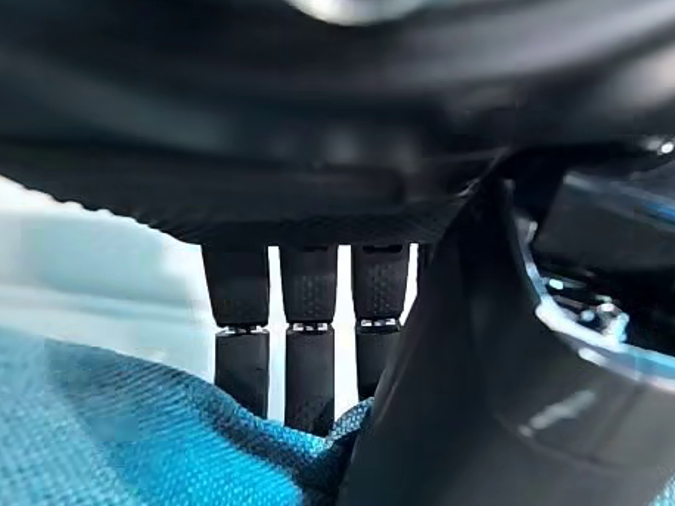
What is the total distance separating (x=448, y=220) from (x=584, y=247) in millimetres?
24

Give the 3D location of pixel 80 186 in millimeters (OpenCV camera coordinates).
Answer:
(-38, -10, 68)

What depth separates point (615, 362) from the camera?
1.83 inches

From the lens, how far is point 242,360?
5.55 inches

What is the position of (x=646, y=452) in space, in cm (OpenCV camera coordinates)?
(4.2, 2.7, 5.7)

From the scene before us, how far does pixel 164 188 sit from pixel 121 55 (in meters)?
0.018

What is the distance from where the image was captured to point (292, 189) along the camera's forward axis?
63 millimetres

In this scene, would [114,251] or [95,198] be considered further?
[114,251]

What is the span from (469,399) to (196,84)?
5.3 centimetres

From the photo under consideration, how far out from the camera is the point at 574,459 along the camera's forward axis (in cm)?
5.7

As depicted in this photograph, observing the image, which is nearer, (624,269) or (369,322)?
(624,269)

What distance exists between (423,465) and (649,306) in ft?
0.135

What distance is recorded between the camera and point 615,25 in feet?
0.155

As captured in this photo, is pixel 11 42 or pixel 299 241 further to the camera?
pixel 299 241

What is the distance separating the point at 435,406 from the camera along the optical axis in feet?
0.214

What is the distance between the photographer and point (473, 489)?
6.6 cm

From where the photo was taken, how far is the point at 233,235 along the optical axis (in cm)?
8.3

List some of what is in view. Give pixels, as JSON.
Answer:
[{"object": "cloth", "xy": [49, 497]}]
